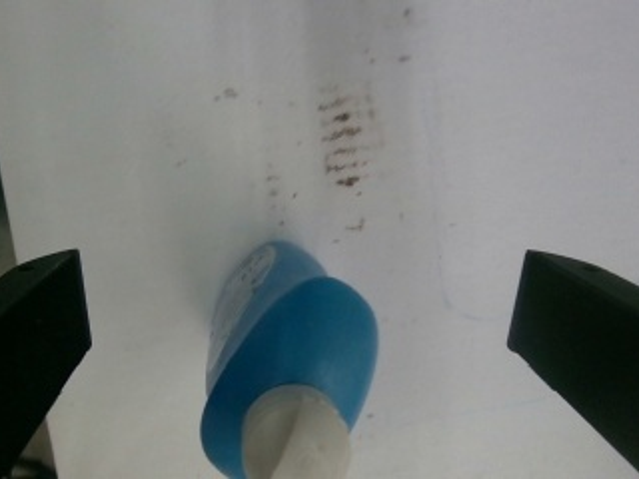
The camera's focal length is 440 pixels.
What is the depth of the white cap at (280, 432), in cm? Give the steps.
True span ≈ 3.0 cm
Edges: (244, 432), (348, 432)
Apparent span = 348 - 244 = 104 px
Depth = focal length * true span / apparent span = 440 * 3.0 / 104 = 12.7 cm
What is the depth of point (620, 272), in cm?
33.0
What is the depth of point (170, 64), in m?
0.30
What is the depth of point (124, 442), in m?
0.32
